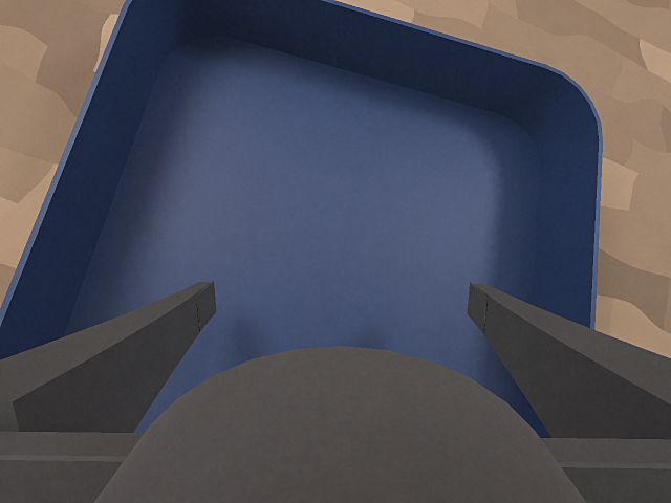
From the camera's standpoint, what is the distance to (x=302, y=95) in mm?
204

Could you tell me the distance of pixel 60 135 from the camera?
184 millimetres

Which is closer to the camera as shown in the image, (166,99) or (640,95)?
(166,99)

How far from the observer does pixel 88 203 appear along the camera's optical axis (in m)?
0.16

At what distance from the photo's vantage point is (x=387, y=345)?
0.605ft

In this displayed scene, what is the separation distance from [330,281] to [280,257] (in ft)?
0.09

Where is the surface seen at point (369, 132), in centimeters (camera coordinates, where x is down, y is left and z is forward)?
(-6.7, -1.9, 20.6)

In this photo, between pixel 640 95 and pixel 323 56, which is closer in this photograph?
pixel 323 56

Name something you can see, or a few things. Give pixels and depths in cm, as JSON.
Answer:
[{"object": "tray", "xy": [314, 189], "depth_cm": 19.5}]

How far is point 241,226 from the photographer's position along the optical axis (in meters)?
0.18

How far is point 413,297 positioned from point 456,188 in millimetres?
68

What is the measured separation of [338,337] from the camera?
0.18 meters

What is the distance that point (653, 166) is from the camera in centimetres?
23.5

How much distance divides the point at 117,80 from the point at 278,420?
0.18m

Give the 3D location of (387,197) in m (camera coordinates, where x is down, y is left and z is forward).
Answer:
(-0.030, -0.028, 0.200)

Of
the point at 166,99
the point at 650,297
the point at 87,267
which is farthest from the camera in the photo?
the point at 650,297

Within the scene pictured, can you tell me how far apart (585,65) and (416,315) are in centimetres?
20.7

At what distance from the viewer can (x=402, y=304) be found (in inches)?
7.47
